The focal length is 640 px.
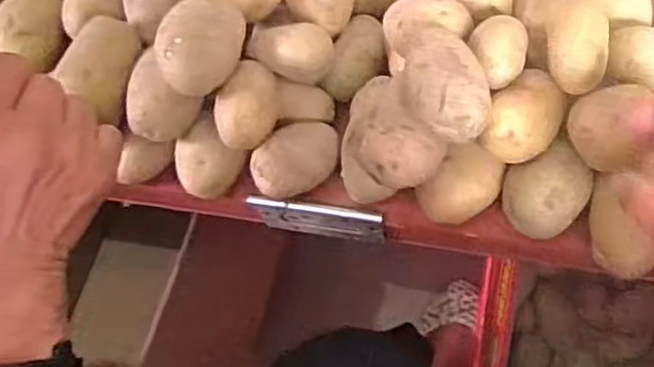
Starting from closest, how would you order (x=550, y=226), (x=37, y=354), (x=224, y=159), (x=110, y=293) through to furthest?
(x=37, y=354)
(x=550, y=226)
(x=224, y=159)
(x=110, y=293)

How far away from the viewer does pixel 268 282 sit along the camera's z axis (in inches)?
30.53

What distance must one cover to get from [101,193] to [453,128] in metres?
0.20

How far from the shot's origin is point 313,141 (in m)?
0.48

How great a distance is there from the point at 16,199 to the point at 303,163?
0.612 ft

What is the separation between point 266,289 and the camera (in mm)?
780

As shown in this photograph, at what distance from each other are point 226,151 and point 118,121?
7.7cm

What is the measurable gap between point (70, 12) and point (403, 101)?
28.3 centimetres

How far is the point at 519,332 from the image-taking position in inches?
30.58

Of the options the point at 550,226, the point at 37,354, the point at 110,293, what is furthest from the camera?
the point at 110,293

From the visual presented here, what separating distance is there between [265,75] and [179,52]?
0.06 meters

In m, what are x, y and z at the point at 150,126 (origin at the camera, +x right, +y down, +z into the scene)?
(-0.119, -0.041, 0.480)

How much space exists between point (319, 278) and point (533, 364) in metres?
0.28

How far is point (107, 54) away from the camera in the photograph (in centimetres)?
50.0

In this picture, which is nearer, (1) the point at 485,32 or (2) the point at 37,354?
(2) the point at 37,354

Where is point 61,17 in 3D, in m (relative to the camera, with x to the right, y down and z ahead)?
(-0.199, -0.129, 0.536)

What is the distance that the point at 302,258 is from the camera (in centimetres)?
80.2

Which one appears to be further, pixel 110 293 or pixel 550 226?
pixel 110 293

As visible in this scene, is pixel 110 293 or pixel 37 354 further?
pixel 110 293

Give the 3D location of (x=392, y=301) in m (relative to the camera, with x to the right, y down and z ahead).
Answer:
(0.092, 0.157, 0.869)

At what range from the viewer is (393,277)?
86.4cm

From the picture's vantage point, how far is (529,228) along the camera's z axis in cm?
40.4

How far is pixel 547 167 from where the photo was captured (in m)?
0.40
